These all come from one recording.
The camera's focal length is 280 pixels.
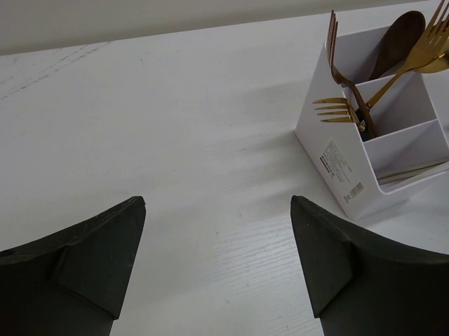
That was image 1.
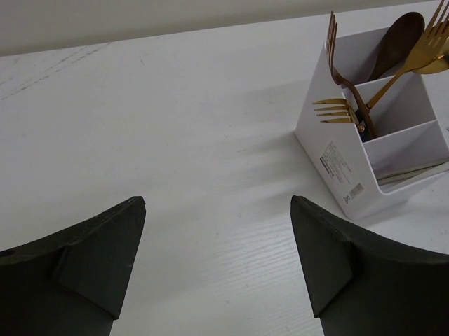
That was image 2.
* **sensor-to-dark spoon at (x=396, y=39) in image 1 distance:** 276 mm
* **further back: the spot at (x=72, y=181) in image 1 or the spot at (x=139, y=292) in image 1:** the spot at (x=72, y=181) in image 1
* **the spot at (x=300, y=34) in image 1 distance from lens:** 488 mm
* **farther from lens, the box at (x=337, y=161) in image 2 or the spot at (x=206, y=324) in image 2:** the box at (x=337, y=161) in image 2
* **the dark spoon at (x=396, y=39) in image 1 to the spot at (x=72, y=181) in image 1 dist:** 388 mm
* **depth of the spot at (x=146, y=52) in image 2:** 448 mm
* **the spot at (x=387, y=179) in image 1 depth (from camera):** 284 mm
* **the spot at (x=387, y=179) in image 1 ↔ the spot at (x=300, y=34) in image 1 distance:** 327 mm
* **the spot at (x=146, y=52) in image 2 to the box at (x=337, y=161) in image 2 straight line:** 346 mm
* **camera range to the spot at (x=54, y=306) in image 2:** 72 mm
